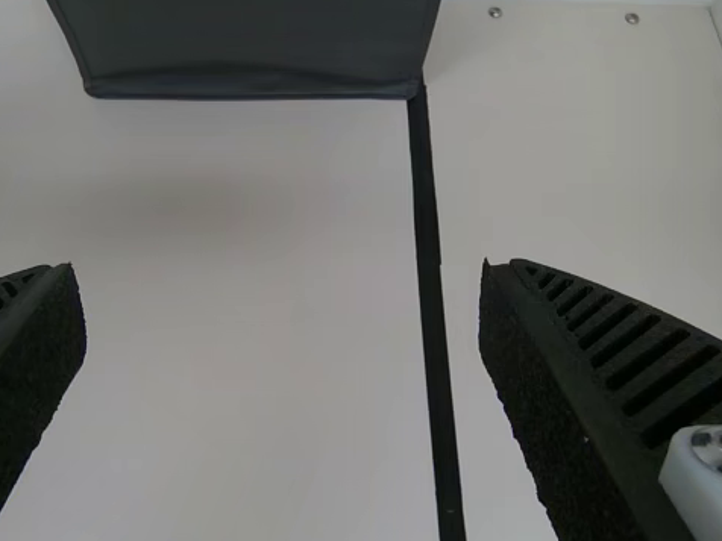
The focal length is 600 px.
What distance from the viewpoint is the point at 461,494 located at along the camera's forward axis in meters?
0.413

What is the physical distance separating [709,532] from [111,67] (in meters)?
0.522

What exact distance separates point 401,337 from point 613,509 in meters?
0.381

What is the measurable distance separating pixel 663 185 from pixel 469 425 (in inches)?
10.91

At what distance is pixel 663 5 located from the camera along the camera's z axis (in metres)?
0.613

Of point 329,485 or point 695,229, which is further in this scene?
point 695,229

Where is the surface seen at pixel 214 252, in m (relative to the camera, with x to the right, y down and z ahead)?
(-0.115, -0.014, 0.461)

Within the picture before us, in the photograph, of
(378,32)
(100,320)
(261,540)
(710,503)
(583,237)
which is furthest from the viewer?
(583,237)

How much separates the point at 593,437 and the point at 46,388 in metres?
0.084

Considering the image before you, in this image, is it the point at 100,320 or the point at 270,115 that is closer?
the point at 100,320

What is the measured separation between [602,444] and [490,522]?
37.0 centimetres

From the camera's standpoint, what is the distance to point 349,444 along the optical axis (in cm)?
41.7

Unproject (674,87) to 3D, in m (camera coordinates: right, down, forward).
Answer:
(0.297, -0.174, 0.571)

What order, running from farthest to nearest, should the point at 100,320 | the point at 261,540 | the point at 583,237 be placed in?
the point at 583,237 > the point at 100,320 > the point at 261,540

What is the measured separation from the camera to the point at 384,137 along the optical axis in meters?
0.517

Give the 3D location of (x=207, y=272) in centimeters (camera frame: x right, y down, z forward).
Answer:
(-11.9, 0.1, 45.4)

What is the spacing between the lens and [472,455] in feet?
1.388

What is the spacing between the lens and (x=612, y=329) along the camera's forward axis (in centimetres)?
9.2

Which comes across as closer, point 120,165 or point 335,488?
point 335,488

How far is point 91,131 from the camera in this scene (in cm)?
49.2

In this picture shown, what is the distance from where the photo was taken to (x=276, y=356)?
43.5 centimetres

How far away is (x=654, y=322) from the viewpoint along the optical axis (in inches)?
3.62
